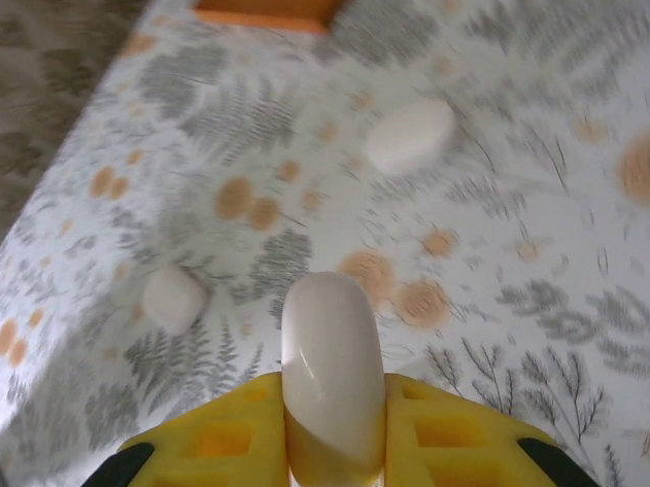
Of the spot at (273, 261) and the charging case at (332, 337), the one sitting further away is the spot at (273, 261).
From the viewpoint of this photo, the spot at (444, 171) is 25.6 cm away.
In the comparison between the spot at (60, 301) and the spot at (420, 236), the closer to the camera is the spot at (420, 236).
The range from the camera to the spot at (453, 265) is 23.3 cm.
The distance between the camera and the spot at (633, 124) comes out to 21.1 cm.
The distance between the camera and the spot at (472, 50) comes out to 27.7 cm.
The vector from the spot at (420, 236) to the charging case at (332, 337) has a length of 18.4 cm.
